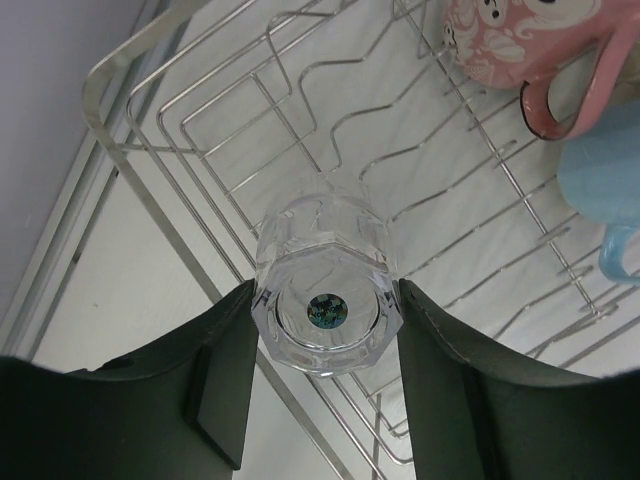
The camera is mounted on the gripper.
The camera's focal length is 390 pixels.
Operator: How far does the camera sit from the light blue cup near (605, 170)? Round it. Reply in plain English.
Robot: From the lens, the light blue cup near (605, 170) is about 9 inches away.
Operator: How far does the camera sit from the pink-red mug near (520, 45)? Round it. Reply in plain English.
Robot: From the lens, the pink-red mug near (520, 45) is about 8 inches away.
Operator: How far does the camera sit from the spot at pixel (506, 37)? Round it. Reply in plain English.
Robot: From the lens, the spot at pixel (506, 37) is about 8 inches away.
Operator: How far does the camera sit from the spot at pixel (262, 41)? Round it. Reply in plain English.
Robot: From the lens, the spot at pixel (262, 41) is about 11 inches away.
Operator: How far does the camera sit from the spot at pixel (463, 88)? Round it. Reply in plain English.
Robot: From the lens, the spot at pixel (463, 88) is about 11 inches away.
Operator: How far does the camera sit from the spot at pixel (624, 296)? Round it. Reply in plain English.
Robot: From the lens, the spot at pixel (624, 296) is about 12 inches away.
